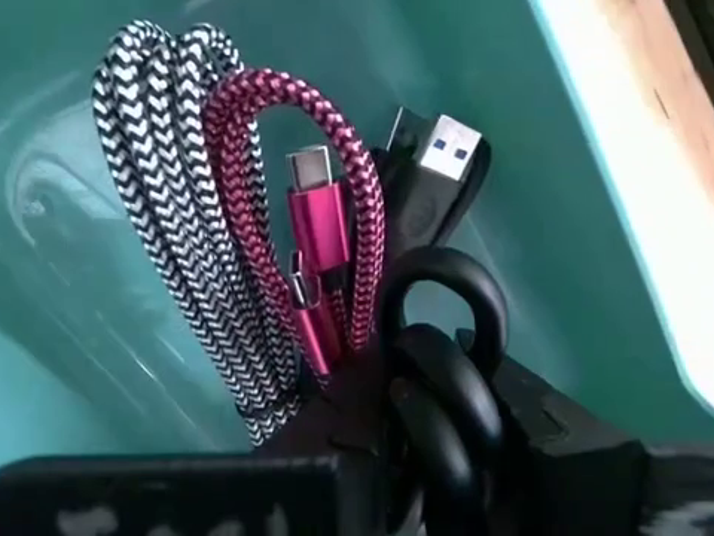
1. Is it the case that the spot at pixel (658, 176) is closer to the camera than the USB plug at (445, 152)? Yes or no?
no
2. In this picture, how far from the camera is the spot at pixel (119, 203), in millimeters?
Looks like 130 millimeters.
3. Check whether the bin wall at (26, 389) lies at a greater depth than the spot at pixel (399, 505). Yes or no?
yes
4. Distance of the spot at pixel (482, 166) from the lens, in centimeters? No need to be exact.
I'd say 14 centimeters.
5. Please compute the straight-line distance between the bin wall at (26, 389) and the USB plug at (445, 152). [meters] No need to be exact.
The distance is about 0.13 meters.
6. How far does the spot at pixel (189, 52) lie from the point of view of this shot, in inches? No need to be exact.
About 3 inches from the camera.
